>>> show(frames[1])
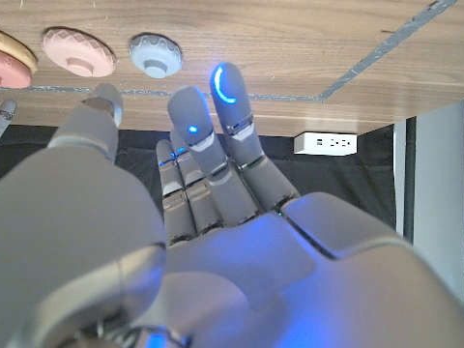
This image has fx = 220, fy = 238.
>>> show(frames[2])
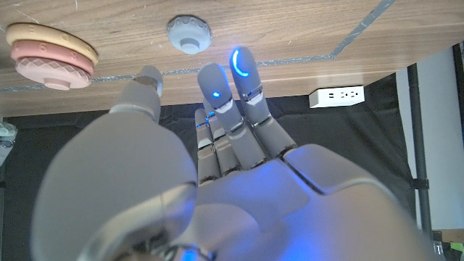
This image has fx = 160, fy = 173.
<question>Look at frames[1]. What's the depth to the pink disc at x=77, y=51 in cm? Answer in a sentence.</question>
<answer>It's about 23.7 cm away.</answer>
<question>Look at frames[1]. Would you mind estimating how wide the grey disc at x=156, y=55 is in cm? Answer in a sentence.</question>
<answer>I'd say 5.8 cm.</answer>
